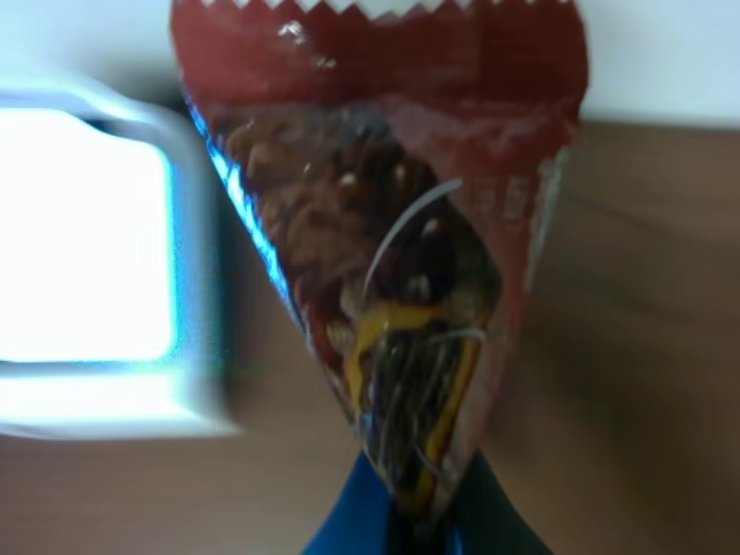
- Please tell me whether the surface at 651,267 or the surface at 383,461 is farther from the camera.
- the surface at 651,267
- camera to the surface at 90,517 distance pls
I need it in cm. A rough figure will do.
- approx. 22 cm
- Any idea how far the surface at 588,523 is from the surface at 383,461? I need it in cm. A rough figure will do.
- approx. 20 cm
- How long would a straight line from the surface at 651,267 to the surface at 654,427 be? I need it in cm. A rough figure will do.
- approx. 8 cm
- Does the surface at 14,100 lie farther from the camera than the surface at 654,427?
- nope
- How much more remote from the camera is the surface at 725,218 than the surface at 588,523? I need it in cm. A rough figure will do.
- approx. 4 cm
